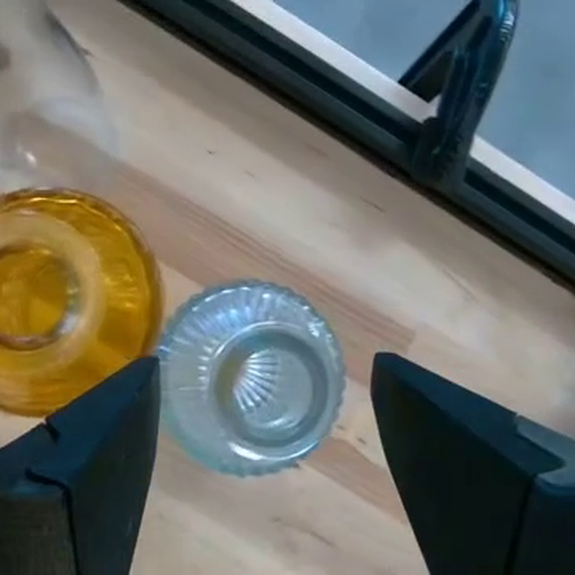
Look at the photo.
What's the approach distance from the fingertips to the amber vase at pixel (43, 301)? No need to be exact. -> Approx. 4 cm.
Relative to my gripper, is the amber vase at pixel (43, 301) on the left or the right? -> Left.
